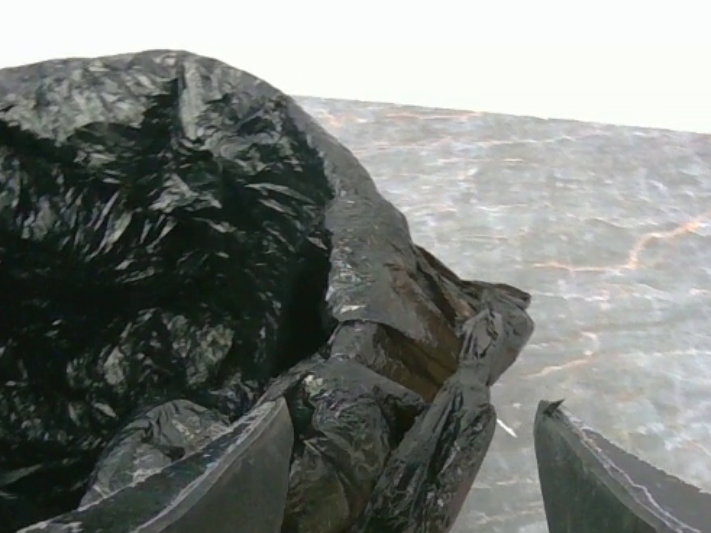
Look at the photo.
Query: How far is the trash bag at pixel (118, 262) beyond where the jaws currently end, along the gripper axis? Report lengths in cm.
Result: Around 11.7 centimetres to go.
Query: distance left right from fingers to the trash bag? Report lengths in cm.
Result: I'd say 12.9 centimetres to the left.
